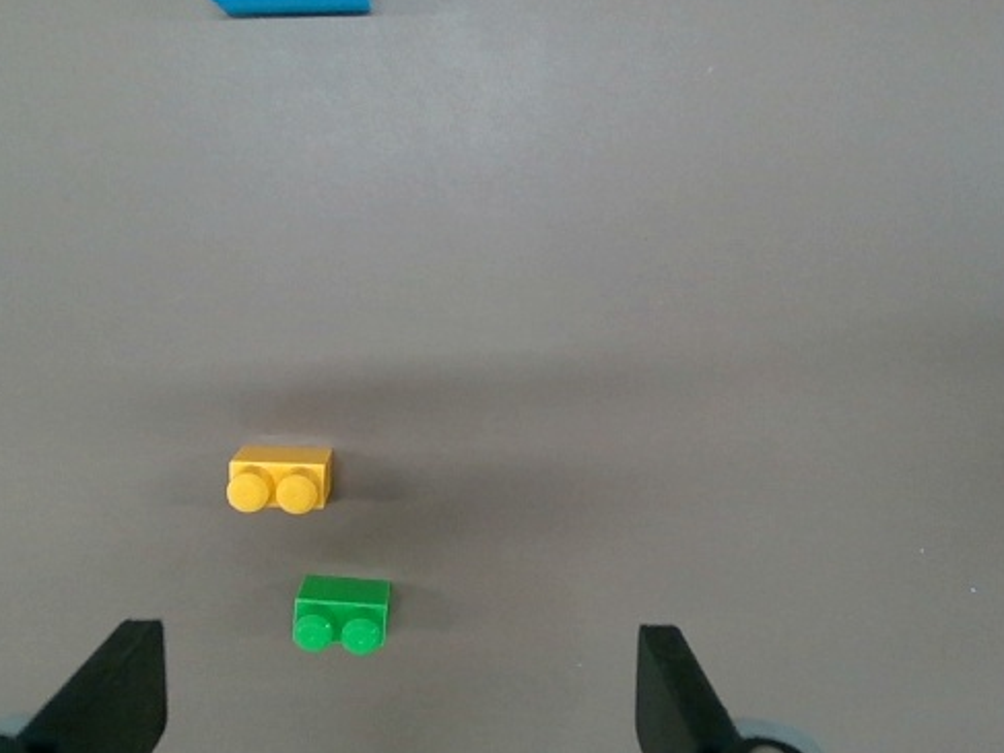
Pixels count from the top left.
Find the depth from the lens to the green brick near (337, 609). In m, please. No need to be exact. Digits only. 0.54
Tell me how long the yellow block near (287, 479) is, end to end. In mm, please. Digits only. 64
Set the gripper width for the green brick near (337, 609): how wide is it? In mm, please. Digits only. 61
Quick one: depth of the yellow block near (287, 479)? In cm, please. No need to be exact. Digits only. 51
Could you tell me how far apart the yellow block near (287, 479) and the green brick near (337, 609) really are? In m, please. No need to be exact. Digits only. 0.10
